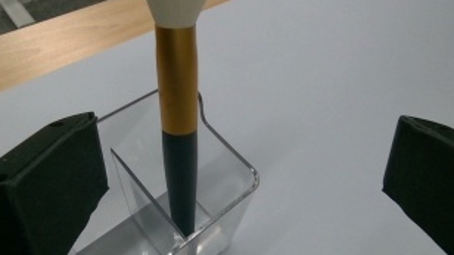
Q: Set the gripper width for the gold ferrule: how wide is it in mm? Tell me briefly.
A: The breadth of the gold ferrule is about 16 millimetres.
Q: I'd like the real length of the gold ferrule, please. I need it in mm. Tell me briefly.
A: In real life, the gold ferrule is about 44 millimetres long.
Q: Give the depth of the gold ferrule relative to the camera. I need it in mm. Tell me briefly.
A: The gold ferrule has a depth from the camera of 121 millimetres.
